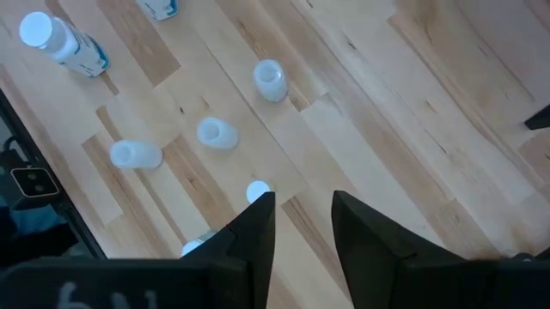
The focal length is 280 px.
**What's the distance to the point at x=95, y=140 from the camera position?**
38.1 centimeters

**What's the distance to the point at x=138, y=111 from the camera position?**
37.6 centimeters

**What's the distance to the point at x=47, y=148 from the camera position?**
38.9 centimeters

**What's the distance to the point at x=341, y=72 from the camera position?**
35.0 centimeters

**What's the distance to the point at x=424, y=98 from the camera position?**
33.8 centimeters

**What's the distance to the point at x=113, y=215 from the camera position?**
37.4 centimeters

